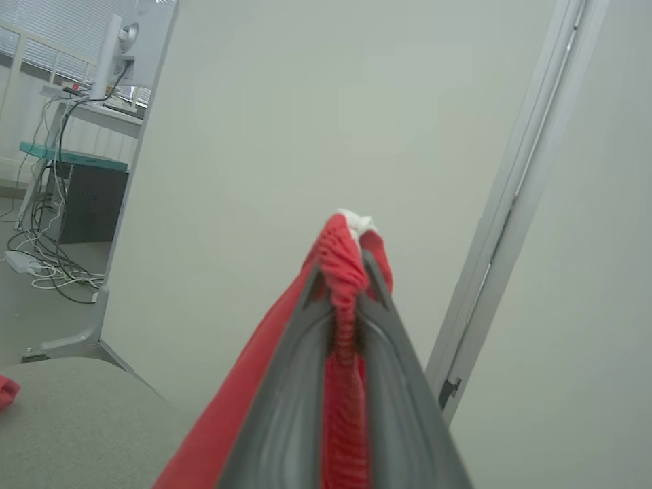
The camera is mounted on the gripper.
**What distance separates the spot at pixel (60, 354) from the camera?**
104.7 centimetres

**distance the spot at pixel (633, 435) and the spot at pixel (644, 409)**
4.0 centimetres

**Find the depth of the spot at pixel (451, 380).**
55.4 centimetres

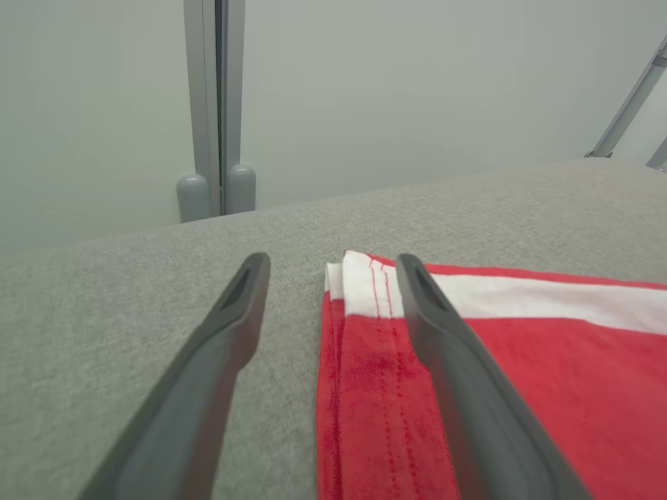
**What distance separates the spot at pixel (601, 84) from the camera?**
78.3 centimetres

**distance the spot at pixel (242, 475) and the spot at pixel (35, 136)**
40.3 centimetres

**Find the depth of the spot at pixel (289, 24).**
39.5 centimetres

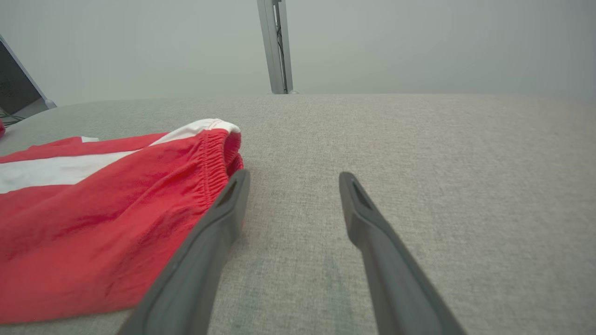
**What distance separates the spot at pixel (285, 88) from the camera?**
68.1 centimetres

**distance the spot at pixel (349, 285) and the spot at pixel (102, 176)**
17.9 centimetres

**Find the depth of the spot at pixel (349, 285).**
13.3 centimetres

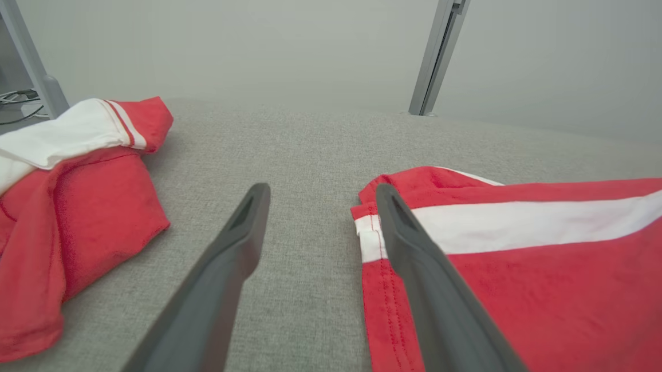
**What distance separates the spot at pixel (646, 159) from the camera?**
34.8 centimetres

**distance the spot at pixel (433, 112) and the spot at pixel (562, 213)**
56.7 centimetres

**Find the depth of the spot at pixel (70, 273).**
15.7 centimetres

